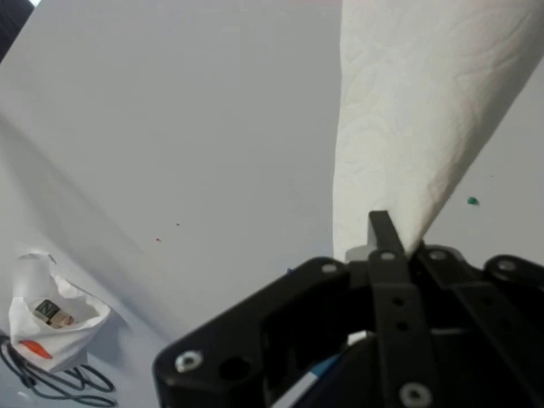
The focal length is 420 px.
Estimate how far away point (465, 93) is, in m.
0.14
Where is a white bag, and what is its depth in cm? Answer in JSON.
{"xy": [51, 346], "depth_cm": 72.4}
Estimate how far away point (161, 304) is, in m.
0.66
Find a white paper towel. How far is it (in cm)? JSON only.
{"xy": [459, 78], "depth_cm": 14.6}
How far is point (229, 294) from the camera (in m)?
0.57
